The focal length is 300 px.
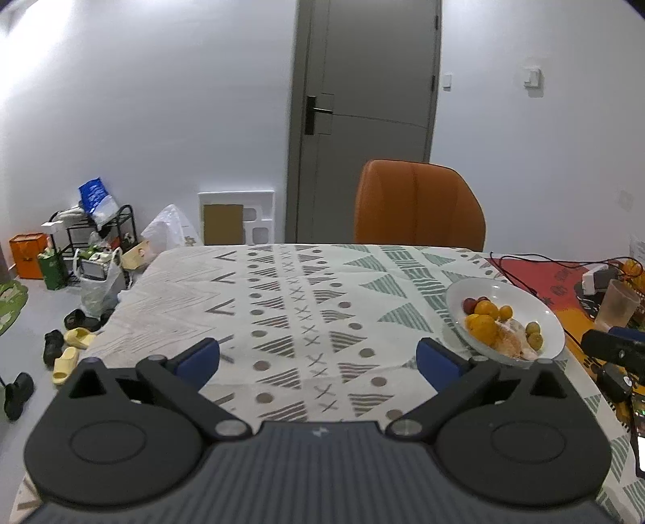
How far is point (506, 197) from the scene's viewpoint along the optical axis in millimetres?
1111

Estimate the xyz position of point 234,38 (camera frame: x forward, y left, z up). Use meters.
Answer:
(1.263, 0.478, 1.292)

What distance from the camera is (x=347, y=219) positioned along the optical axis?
1875 mm

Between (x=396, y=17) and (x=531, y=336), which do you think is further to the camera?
(x=396, y=17)

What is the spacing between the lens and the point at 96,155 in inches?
55.64

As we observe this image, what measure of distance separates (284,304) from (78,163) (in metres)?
1.96

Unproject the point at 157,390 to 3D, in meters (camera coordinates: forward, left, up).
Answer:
(0.071, 0.046, -0.034)

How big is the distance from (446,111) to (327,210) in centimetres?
96.8

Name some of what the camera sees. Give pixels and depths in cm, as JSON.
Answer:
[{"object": "chair", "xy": [419, 207], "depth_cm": 90.4}, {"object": "door", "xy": [363, 117], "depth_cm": 159.4}, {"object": "tablecloth", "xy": [290, 306], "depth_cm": 42.2}, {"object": "rack", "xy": [100, 229], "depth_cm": 147.0}]

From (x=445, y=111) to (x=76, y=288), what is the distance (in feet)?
8.71

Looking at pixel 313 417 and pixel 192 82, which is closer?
pixel 313 417

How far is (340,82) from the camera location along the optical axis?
1479 mm

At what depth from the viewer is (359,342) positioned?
36.7 centimetres

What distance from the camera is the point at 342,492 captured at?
0.04m

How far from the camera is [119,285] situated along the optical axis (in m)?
1.46

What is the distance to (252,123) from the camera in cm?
153.1

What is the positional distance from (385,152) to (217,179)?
102.5 centimetres

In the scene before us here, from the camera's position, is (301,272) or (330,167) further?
(330,167)
